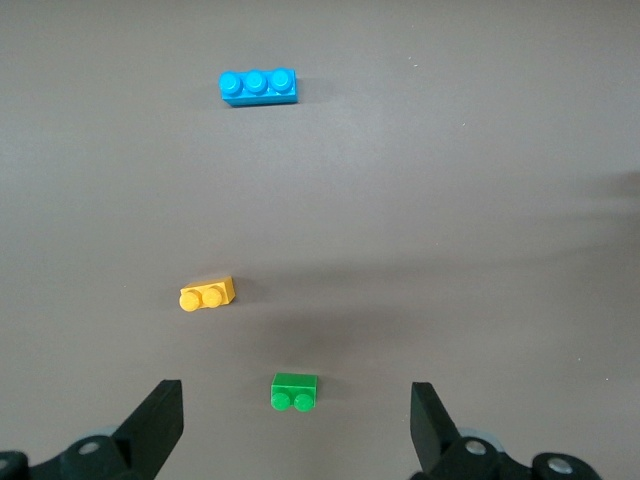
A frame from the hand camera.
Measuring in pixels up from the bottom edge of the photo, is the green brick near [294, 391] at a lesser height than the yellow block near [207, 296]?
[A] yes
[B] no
A

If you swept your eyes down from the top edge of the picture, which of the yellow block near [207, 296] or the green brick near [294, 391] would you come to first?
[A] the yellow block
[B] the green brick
A

